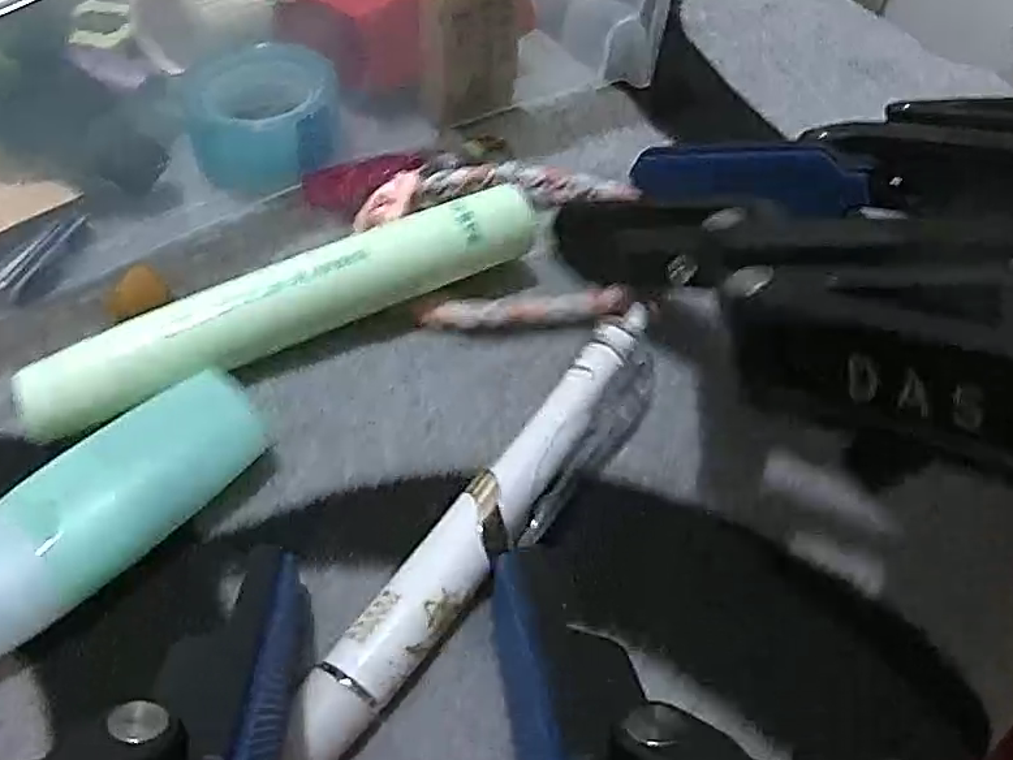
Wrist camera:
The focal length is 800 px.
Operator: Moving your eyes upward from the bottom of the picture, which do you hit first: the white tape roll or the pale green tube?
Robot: the pale green tube
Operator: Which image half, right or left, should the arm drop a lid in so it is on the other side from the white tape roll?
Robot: right
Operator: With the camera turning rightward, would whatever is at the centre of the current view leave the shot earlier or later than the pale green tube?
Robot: later
